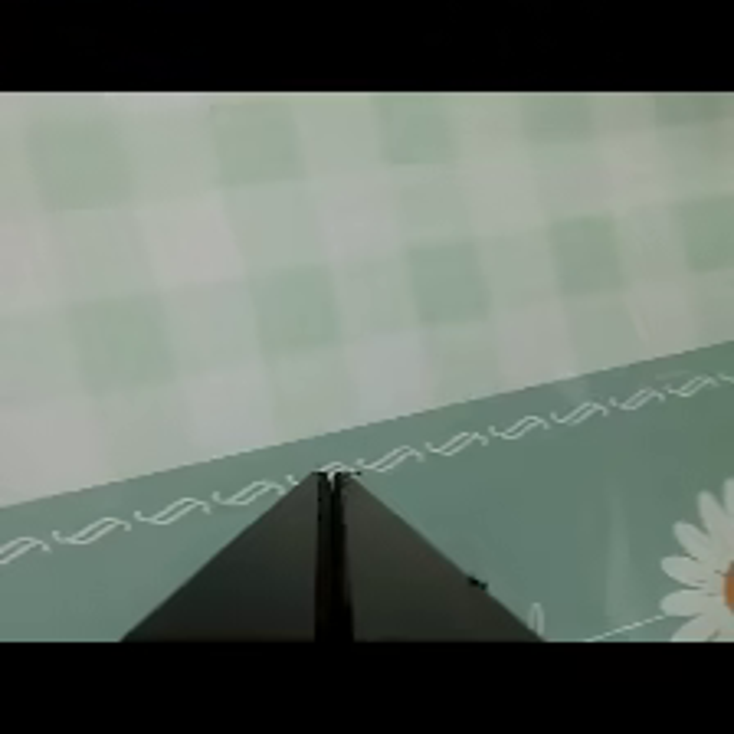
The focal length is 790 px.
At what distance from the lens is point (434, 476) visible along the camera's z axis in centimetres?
37.9

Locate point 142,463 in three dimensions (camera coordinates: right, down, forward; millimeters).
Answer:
(-87, 37, 343)

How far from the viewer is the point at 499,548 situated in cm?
38.8

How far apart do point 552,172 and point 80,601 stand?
0.987 feet

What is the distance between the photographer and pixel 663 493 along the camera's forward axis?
412 mm

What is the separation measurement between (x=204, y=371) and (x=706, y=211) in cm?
27.9

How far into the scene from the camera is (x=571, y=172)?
1.309 feet

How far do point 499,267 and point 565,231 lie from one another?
42 millimetres

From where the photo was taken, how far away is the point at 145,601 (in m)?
0.343

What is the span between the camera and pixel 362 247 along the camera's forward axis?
0.369 m

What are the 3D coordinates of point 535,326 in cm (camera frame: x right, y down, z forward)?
(9.7, -2.7, 39.3)

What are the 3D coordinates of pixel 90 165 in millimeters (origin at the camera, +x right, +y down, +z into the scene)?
(-107, -91, 335)

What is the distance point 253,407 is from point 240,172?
106 mm

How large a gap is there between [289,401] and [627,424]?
0.585 ft

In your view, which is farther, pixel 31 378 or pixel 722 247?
pixel 722 247

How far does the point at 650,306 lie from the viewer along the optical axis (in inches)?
16.20

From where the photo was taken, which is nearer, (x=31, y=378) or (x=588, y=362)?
(x=31, y=378)

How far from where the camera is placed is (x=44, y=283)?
331 millimetres

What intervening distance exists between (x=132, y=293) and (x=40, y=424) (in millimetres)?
68

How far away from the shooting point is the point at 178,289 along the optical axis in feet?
1.136

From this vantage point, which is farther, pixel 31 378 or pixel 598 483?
pixel 598 483
